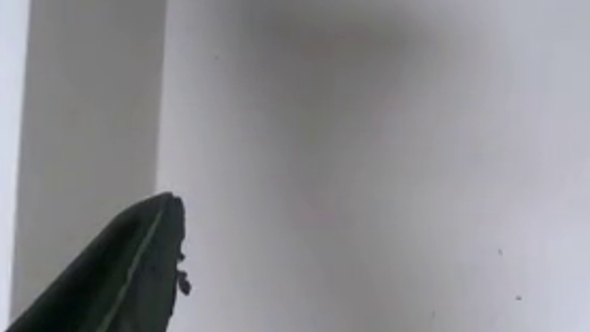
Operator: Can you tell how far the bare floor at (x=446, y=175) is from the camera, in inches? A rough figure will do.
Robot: 14
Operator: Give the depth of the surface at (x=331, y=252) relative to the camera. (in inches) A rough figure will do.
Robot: 15
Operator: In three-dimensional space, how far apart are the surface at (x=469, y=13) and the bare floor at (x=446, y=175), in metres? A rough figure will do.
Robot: 0.09
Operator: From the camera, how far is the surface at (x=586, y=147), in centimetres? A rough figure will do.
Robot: 35
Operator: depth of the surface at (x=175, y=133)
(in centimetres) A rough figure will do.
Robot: 40
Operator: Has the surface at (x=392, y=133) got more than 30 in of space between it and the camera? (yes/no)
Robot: no
